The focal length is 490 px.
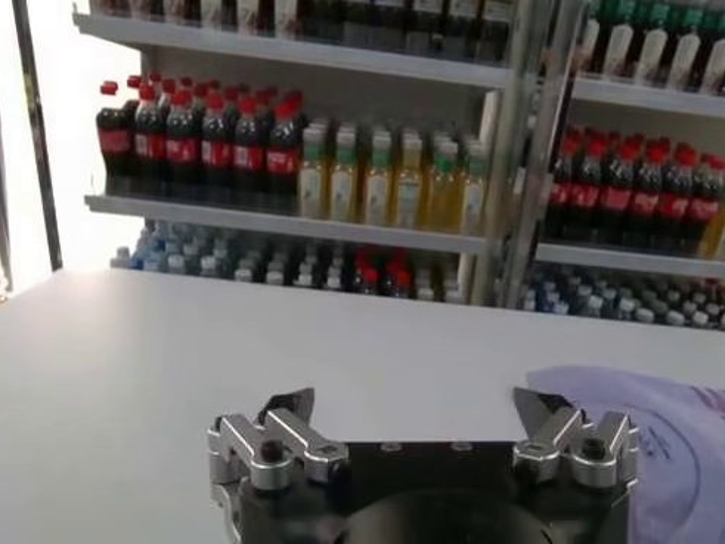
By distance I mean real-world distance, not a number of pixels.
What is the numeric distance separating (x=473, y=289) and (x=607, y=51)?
1.967ft

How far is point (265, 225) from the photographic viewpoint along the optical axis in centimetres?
109.7

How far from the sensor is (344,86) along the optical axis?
1.345 metres

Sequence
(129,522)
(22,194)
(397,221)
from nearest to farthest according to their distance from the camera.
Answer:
1. (129,522)
2. (397,221)
3. (22,194)

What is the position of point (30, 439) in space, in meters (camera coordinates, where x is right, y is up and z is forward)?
(-0.227, -0.115, 0.341)

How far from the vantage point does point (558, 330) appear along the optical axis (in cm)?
55.9

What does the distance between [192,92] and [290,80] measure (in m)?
0.291

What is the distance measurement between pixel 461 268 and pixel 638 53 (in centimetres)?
63.2

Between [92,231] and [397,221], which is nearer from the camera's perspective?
[397,221]

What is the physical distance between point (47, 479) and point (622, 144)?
118.1 cm

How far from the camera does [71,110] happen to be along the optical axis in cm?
162.1

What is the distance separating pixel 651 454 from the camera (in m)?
0.368

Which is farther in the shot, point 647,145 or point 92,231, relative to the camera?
point 92,231

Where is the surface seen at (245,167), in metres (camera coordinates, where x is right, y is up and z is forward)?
(-0.251, 0.224, 1.071)

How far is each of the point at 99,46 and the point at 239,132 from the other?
2.326 feet

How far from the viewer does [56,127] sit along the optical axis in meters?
1.654

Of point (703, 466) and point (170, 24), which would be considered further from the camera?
point (170, 24)

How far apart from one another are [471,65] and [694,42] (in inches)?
18.81

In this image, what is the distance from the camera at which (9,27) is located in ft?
5.208

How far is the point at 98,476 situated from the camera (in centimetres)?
31.7

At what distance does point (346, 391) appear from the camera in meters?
0.421

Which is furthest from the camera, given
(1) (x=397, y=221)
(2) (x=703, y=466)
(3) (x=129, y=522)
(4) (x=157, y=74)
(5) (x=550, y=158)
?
(4) (x=157, y=74)

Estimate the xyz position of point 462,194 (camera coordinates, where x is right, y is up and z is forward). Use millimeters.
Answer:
(226, 173, 1086)
